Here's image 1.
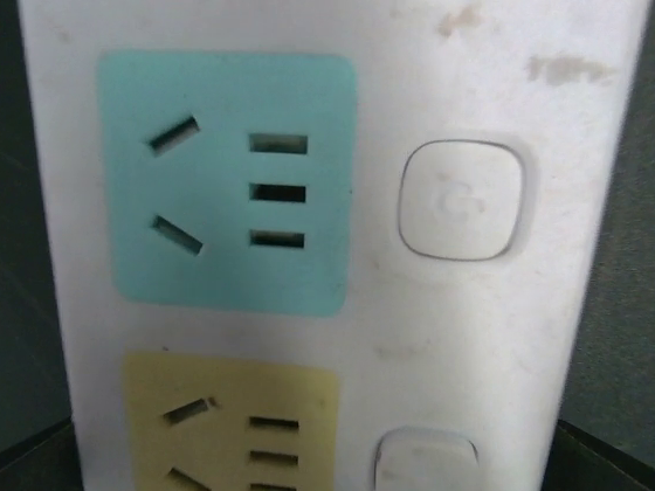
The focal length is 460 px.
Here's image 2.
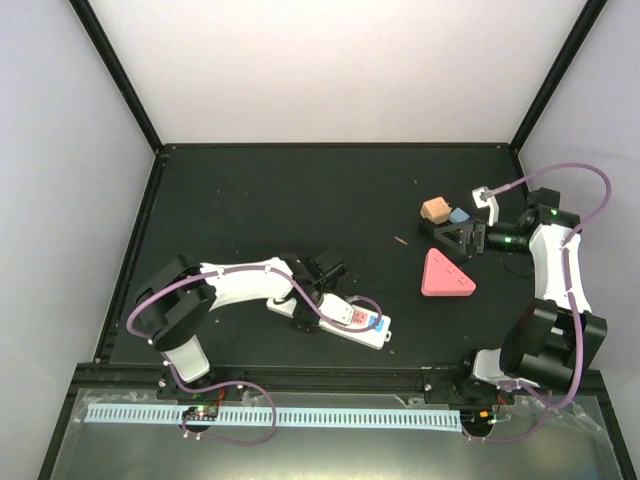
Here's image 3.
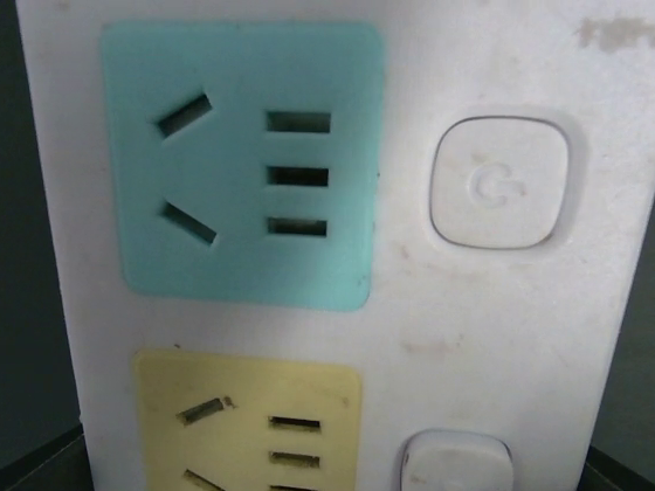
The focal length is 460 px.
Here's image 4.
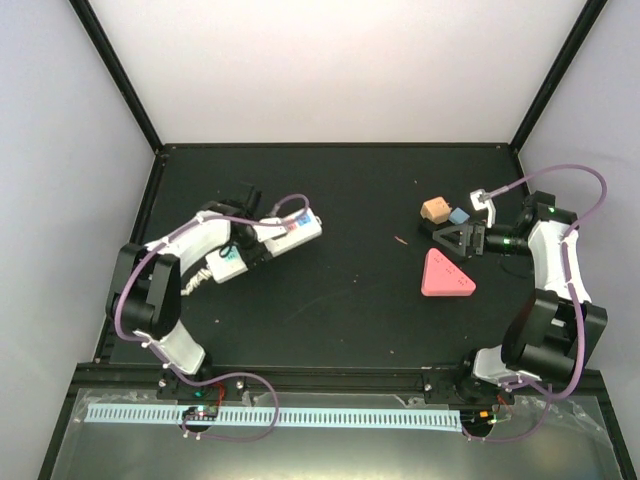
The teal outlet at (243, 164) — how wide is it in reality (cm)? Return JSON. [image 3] {"result_cm": 3.7}
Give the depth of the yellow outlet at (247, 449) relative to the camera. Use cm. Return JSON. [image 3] {"result_cm": 7.5}
